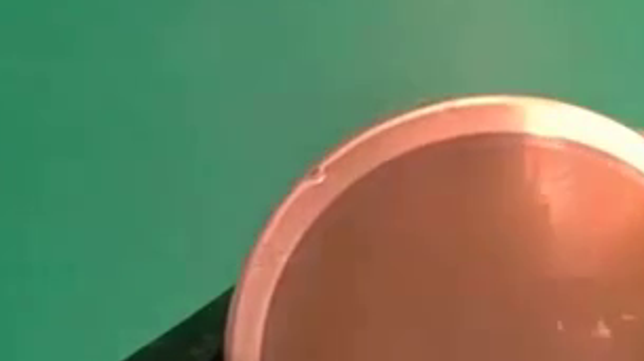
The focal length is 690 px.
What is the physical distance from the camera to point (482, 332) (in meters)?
0.08

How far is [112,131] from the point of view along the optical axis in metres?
0.20

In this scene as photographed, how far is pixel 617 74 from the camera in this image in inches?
7.55

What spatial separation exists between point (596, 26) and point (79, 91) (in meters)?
0.15

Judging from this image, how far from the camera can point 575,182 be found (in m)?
0.08

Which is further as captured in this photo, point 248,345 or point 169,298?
point 169,298

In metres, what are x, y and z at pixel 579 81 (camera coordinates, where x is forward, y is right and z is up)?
(0.193, 0.075, 0.029)

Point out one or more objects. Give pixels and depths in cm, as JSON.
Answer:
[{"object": "copper-lidded spice jar", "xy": [490, 336], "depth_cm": 8.1}]

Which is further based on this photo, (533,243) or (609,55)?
(609,55)

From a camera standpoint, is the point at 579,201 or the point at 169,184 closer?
the point at 579,201

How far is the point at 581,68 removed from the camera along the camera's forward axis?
0.19 meters

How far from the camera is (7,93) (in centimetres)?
20.9

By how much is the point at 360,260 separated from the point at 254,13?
138 millimetres

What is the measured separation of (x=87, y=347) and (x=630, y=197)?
0.542 feet

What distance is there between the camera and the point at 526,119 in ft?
0.26

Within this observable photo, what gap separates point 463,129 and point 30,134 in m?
0.16

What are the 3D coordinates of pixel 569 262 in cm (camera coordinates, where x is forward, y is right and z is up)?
(7.9, 3.0, -1.0)

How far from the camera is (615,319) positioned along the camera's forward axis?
7.9cm
